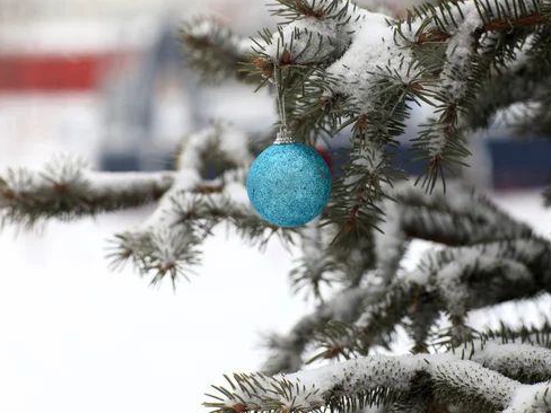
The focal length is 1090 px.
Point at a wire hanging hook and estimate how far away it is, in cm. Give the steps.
Pixel: (281, 108)
Edge pixels: (276, 61), (285, 142)
Size in the image = √((285 − 276)² + (142 − 61)²) = 81 px
Real size ≈ 5.6 cm
Depth = focal length × real size / size in the image = 1090 × 5.6 / 81 = 75.4 cm
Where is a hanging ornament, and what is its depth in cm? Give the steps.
Pixel: (288, 178)
Edge pixels: (276, 66), (291, 227)
Size in the image = √((291 − 276)² + (227 − 66)²) = 162 px
Real size ≈ 11.0 cm
Depth = focal length × real size / size in the image = 1090 × 11.0 / 162 = 74.0 cm
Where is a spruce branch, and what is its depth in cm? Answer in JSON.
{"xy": [62, 193], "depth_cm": 93.2}
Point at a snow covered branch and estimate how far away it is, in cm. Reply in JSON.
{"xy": [137, 190], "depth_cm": 95.4}
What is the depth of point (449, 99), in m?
0.722
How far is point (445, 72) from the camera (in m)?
0.721
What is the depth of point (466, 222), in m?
1.030
